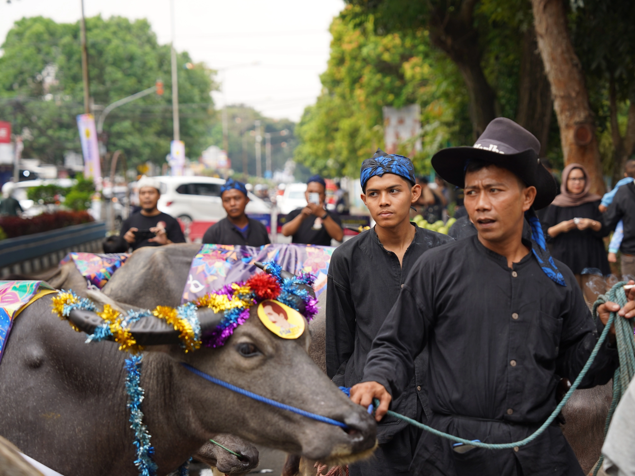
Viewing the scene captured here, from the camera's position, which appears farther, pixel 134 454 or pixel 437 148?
pixel 437 148

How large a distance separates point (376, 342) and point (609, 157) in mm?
14555

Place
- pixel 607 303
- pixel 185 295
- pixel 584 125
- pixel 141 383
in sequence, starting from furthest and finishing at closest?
1. pixel 584 125
2. pixel 185 295
3. pixel 141 383
4. pixel 607 303

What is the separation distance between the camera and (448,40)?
46.2 feet

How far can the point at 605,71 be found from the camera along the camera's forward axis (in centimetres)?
1026

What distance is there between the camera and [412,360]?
99.1 inches

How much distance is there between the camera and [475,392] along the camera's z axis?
2.43 meters

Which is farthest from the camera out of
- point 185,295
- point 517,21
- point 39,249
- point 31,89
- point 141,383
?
point 31,89

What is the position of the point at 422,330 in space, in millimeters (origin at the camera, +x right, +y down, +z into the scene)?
(415, 366, 2557)

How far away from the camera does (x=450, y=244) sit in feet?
8.68

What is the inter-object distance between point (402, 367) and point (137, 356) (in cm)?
113

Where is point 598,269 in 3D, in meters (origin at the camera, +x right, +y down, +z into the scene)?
(2.22, 0.25, 5.07)

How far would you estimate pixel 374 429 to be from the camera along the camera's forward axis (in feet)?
7.30

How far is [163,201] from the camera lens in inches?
871

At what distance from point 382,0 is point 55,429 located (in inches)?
515

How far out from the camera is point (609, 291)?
2389 millimetres

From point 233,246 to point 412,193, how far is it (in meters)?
2.28

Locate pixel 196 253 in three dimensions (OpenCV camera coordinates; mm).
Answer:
(-948, 121, 5170)

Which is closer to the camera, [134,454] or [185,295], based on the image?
[134,454]

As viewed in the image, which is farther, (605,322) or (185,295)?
(185,295)

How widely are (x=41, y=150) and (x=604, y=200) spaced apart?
161ft

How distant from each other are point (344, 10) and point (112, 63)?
36.5m

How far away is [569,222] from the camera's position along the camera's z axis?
6.64 m
